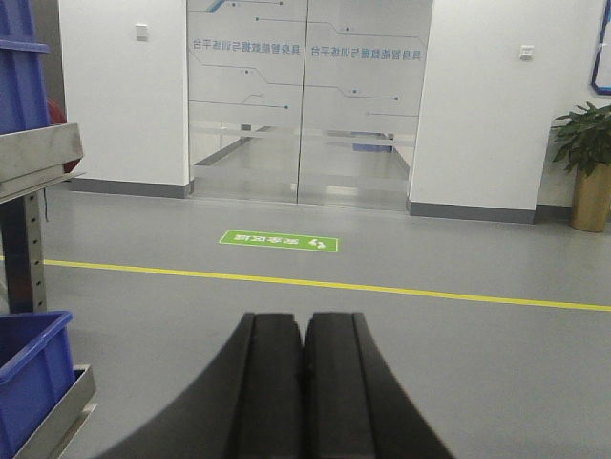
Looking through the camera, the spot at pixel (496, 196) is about 366.3 cm away.
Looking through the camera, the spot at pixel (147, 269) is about 249.2 cm away.
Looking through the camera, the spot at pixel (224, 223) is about 331.0 cm away.
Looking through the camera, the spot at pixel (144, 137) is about 378.8 cm away.
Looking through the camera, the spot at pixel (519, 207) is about 366.4 cm away.
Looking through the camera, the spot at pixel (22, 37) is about 83.6 cm away.
